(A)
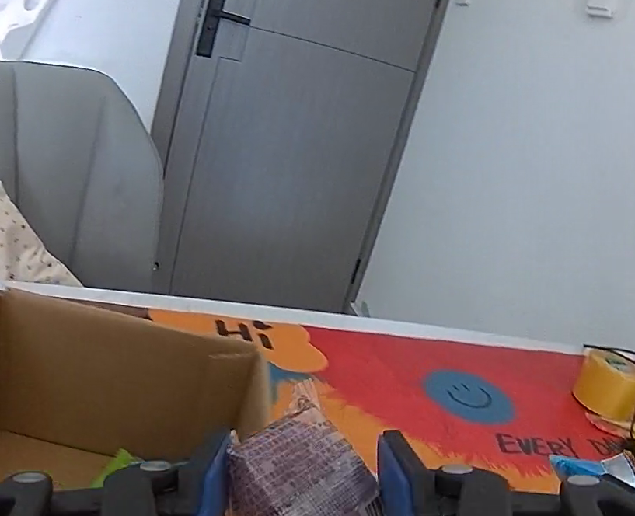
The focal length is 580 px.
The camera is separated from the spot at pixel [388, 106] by 78.5 in.
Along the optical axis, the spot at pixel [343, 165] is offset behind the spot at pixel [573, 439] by 60.7 in.
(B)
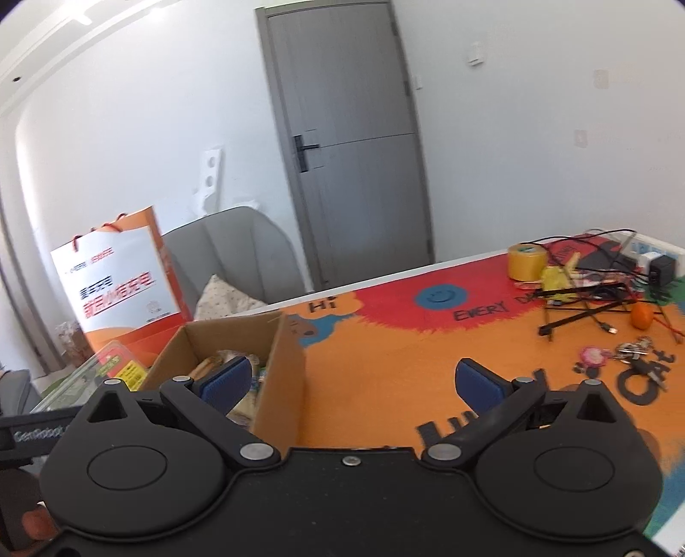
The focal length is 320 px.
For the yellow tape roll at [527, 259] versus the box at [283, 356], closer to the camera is the box.
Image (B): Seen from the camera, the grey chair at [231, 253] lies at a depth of 39.4 in.
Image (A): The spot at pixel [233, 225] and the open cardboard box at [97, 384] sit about 68.5 in from each other.
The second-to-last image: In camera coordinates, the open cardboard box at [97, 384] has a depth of 11.7 in.
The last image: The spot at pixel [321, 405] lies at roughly 14.3 in from the camera.
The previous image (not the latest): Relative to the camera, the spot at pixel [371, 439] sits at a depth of 16.6 in.
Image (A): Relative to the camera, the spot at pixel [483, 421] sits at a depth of 19.1 in.
